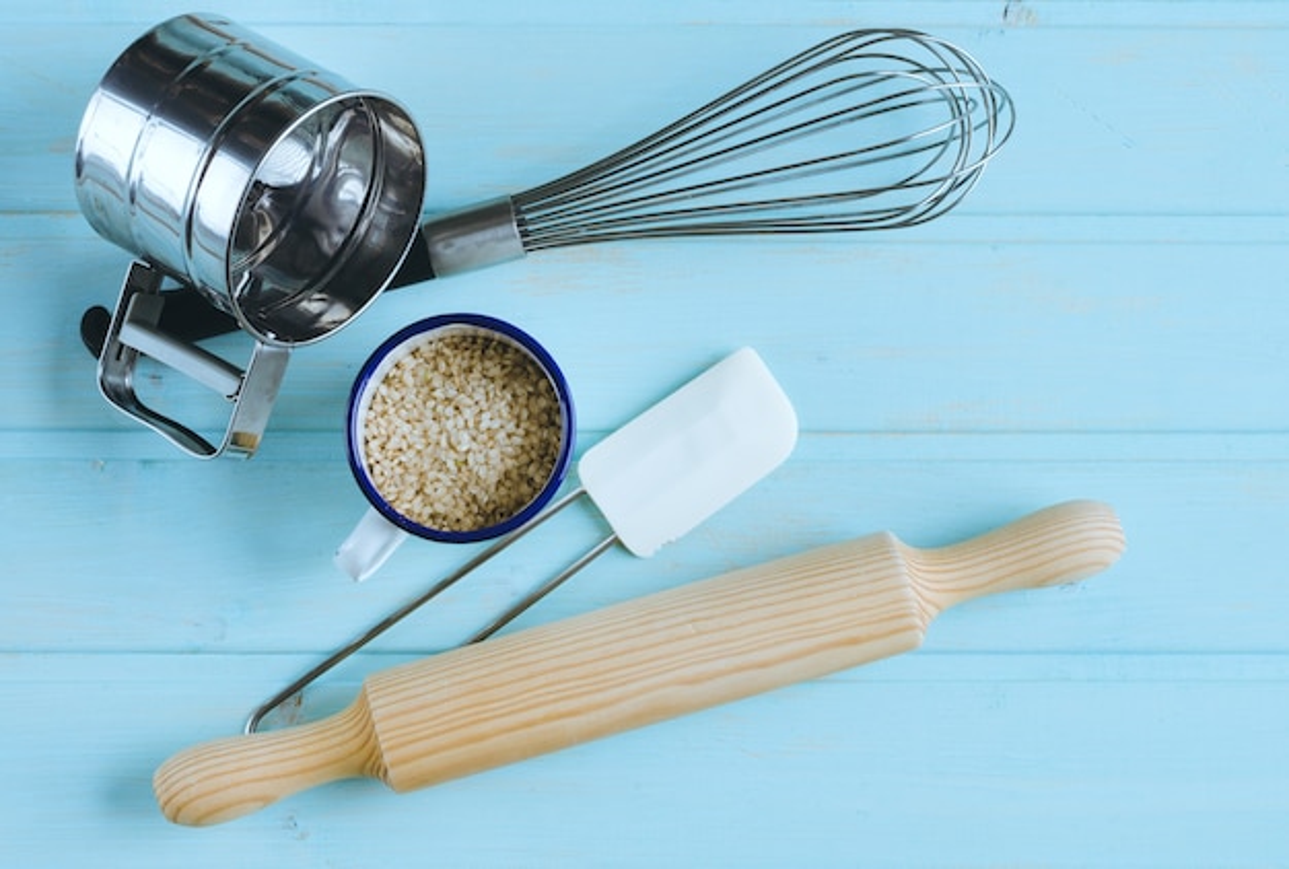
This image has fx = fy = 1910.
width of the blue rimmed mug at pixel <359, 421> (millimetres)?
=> 83 mm.
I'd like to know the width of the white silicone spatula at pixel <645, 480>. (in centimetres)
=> 4.7 cm.
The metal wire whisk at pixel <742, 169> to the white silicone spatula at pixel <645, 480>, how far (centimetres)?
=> 12.5 cm.
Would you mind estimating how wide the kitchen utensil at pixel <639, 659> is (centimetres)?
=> 4.1 cm.
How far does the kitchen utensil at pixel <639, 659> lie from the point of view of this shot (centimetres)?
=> 69.1 cm.
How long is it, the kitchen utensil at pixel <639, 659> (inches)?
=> 14.2 in.
